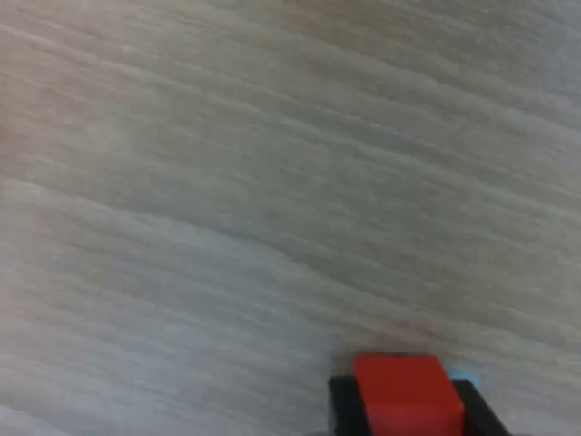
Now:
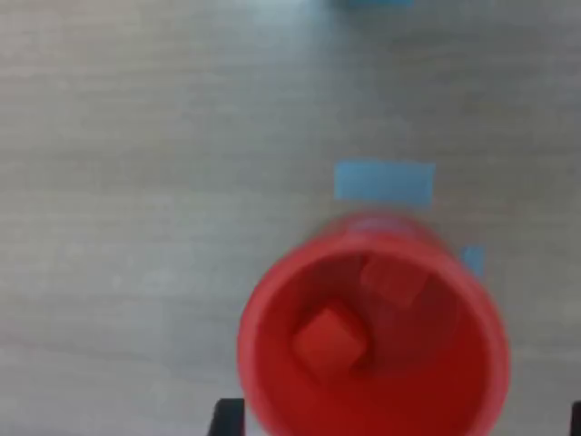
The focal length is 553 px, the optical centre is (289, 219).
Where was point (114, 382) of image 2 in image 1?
out of view
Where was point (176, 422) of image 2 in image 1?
out of view
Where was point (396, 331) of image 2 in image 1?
out of view
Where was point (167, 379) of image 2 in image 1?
out of view
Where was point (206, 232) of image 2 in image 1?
out of view
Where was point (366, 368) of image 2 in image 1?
out of view
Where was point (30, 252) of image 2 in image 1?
out of view
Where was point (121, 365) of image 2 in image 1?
out of view
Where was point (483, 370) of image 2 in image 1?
out of view
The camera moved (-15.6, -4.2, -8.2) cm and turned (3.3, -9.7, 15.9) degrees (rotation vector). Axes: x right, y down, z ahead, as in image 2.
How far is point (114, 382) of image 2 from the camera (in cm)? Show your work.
Same point in image 1: out of view, so can't triangulate
Estimated depth ≈ 30.8 cm
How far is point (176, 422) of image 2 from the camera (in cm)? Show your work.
Same point in image 1: out of view, so can't triangulate
Estimated depth ≈ 30.6 cm
